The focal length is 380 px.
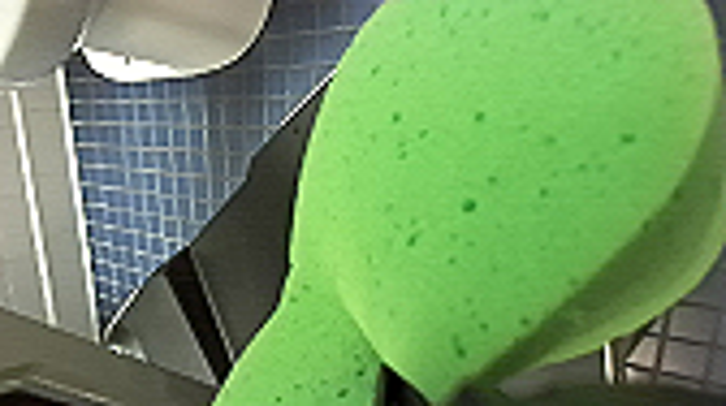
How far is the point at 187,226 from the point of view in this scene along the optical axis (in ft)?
2.739

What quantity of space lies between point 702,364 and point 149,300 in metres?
0.727

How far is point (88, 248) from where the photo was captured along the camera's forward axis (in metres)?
1.035

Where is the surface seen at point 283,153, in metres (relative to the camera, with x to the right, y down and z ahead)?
(-0.067, -0.051, 0.364)

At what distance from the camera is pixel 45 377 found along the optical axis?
234mm

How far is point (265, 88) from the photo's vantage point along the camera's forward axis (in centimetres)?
66.4

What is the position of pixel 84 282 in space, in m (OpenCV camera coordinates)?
(-0.754, 0.215, 1.054)

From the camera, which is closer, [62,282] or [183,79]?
[183,79]

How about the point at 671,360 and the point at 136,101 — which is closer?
the point at 671,360

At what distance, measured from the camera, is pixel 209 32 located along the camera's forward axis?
599 mm

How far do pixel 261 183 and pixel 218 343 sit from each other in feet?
0.745

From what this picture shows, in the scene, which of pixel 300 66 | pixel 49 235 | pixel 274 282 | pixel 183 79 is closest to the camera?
pixel 274 282

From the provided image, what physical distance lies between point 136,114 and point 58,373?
2.422ft

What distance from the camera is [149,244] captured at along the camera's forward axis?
91.0 centimetres

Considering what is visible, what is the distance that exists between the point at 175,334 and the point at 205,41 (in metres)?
0.453

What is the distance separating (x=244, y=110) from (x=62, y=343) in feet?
1.726

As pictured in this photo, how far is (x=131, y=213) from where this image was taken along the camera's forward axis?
917mm

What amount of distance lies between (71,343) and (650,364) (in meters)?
0.652

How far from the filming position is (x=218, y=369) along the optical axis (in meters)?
0.462

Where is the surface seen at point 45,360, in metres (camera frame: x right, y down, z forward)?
(-0.193, 0.097, 0.235)

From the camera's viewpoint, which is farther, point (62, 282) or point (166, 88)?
point (62, 282)

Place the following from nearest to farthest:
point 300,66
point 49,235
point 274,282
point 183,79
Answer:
point 274,282 → point 300,66 → point 183,79 → point 49,235

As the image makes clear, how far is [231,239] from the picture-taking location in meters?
0.464
